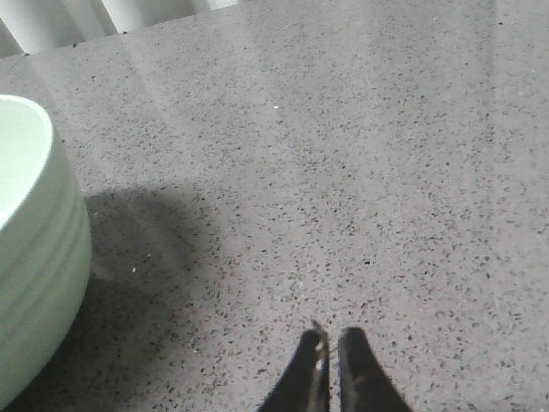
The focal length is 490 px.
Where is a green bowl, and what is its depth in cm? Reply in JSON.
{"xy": [45, 245], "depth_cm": 18.9}
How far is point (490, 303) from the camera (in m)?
0.22
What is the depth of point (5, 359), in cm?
18.5
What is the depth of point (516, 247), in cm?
23.6
